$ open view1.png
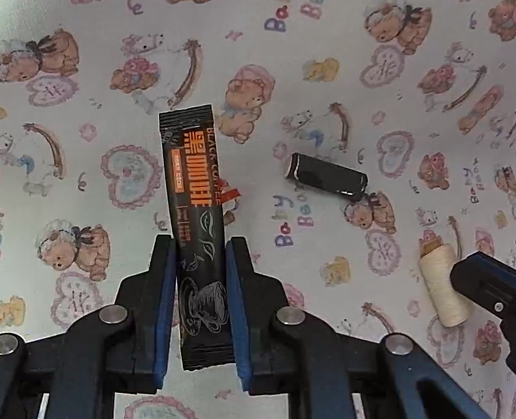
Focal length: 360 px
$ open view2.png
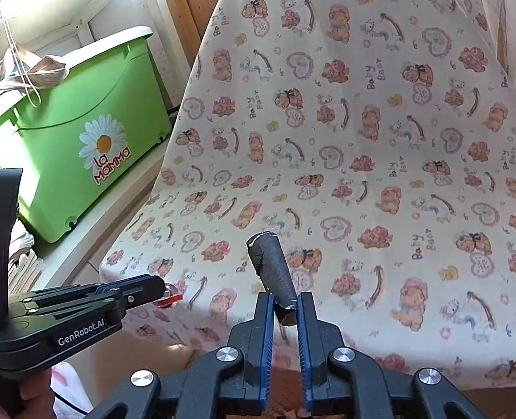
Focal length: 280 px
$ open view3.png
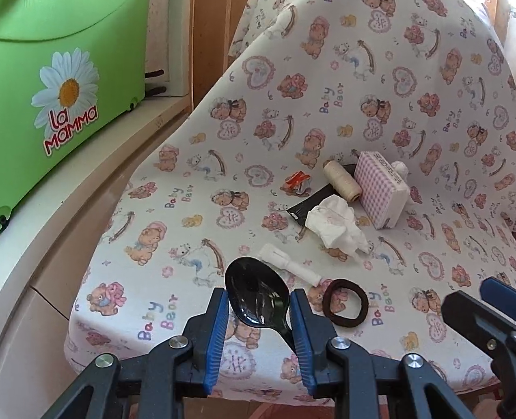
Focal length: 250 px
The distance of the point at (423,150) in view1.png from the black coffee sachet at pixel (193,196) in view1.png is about 18 centimeters.
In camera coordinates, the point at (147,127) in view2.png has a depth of 56 centimeters.
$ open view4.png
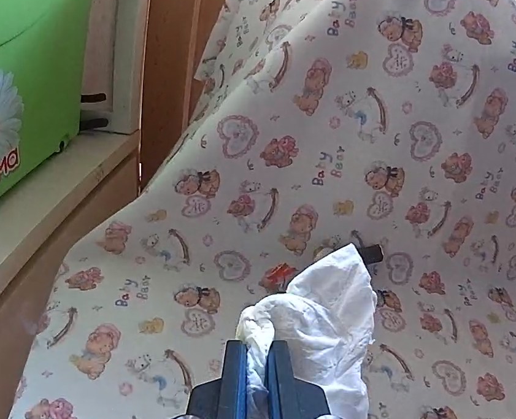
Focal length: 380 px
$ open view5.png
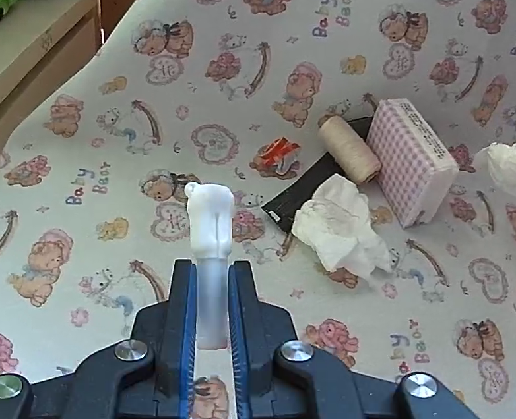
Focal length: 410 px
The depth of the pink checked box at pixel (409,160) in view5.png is 24 centimeters.
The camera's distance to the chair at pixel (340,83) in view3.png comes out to 24 centimeters.
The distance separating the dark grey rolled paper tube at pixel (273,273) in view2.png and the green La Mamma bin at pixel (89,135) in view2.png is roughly 47 centimeters.
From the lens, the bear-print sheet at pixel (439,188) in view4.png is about 32 centimeters away.
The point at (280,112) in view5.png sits 29 centimeters from the camera.
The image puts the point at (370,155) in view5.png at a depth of 26 centimeters.
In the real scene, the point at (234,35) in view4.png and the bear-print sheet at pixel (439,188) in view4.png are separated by 30 centimeters, point to point.
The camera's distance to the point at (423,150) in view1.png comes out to 23 centimeters.
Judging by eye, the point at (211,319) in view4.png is 28 centimeters from the camera.
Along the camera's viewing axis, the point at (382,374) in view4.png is 25 centimeters out.
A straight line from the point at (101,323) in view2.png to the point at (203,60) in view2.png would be 34 centimeters long.
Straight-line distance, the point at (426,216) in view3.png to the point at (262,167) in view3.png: 21 centimeters.
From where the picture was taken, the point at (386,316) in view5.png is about 21 centimeters away.
